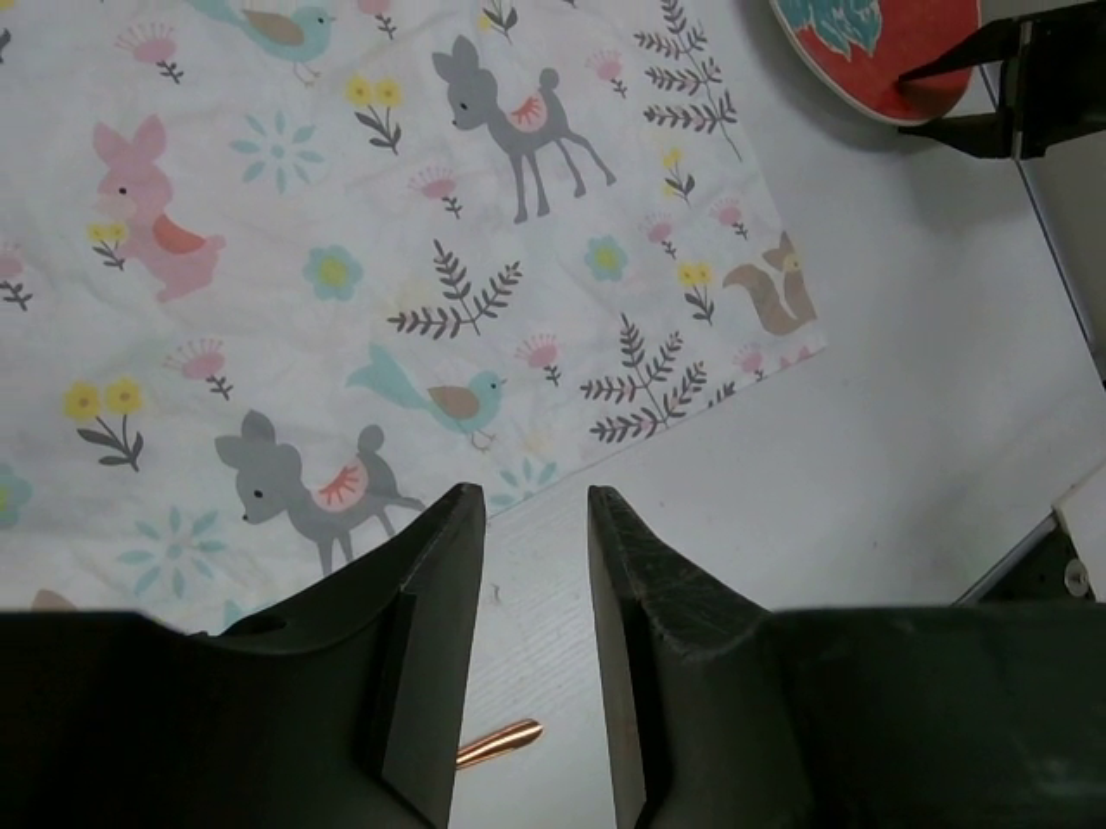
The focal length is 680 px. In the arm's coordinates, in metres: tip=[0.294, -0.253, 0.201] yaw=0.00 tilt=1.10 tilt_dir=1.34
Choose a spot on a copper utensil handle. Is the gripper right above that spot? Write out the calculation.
Copper utensil handle: at (521, 733)
Going straight down, the gripper lands at: (386, 517)
Offset right in the image ~ 0.070 m
Offset up in the image ~ -0.106 m
Image right, in the arm's axes = (cos(yaw), sin(yaw)) = (cos(0.00), sin(0.00)) = (1.000, 0.000)
Image up, in the arm's axes = (-sin(yaw), cos(yaw)) = (0.000, 1.000)
Move = offset right * image right + offset up * image up = 0.070 * (1.000, 0.000) + (-0.106) * (0.000, 1.000) = (0.070, -0.106) m
Target = tip + move = (0.294, -0.253) + (0.070, -0.106) = (0.364, -0.359) m
Distance to move = sqrt(0.070**2 + (-0.106)**2) = 0.127 m
Lined up (within 0.02 m)? 0.127 >= 0.02, so no
